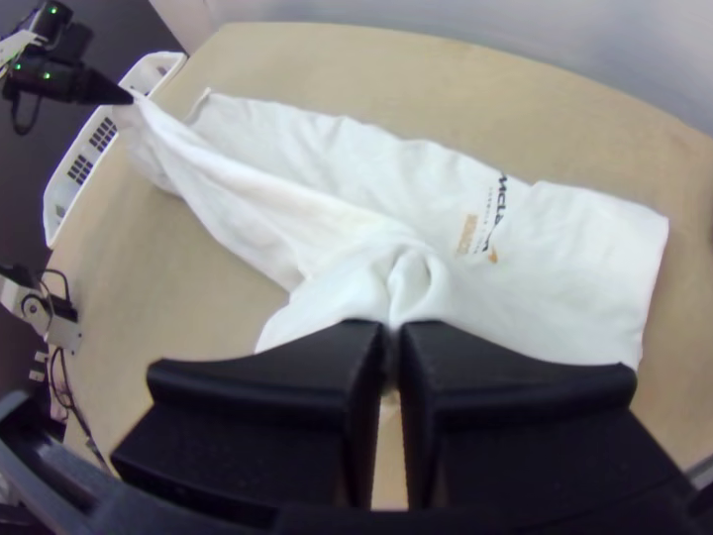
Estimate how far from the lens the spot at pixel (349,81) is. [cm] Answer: approximately 38.7 cm
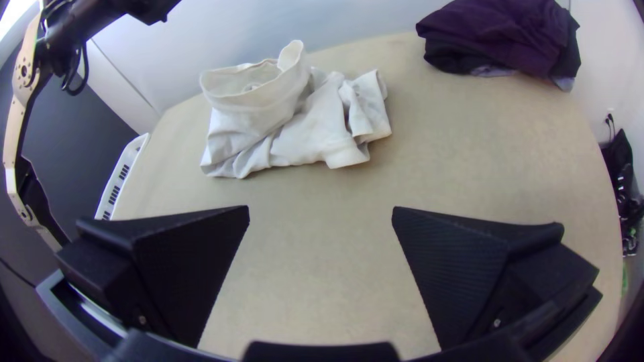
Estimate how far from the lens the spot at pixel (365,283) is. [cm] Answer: approximately 20.6 cm
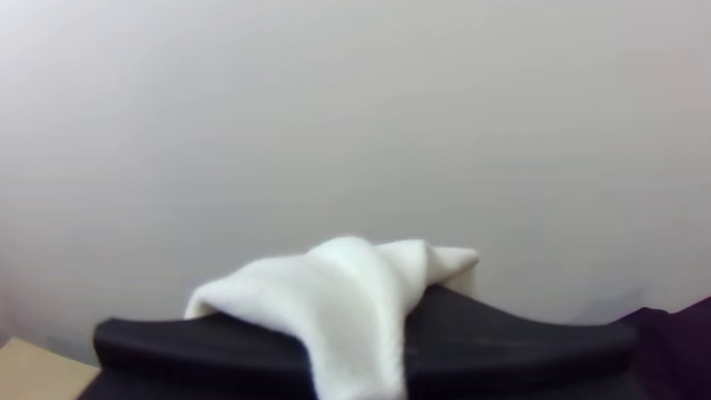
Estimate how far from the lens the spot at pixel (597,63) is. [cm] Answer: approximately 40.9 cm
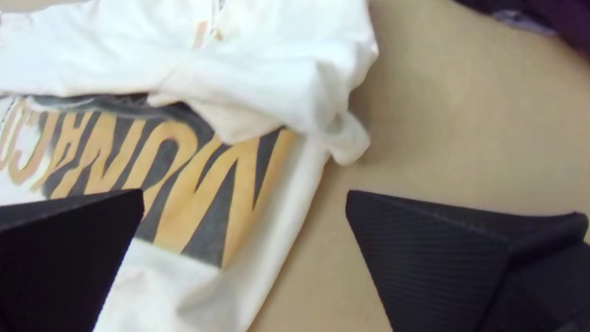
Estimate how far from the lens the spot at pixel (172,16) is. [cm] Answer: approximately 29.4 cm
